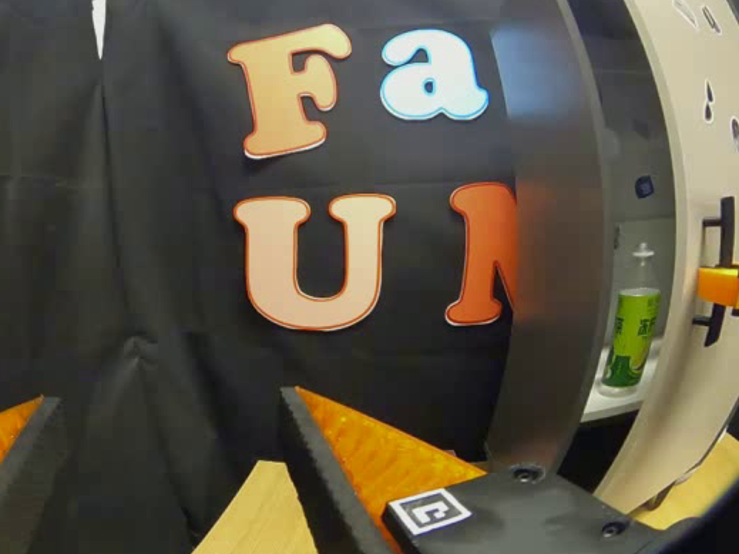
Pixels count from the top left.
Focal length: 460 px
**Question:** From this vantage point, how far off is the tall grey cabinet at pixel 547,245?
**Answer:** 64 cm

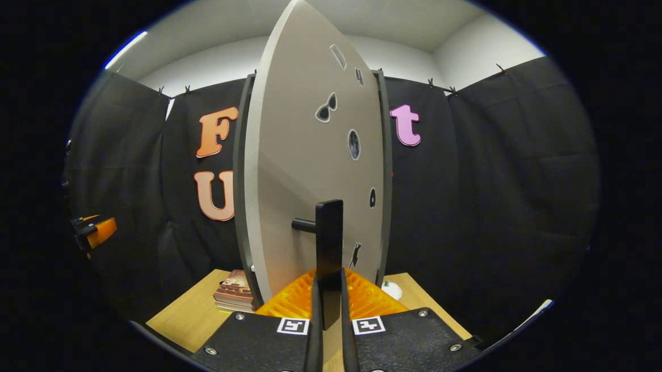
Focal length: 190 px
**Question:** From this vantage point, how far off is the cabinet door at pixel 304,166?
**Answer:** 17 cm

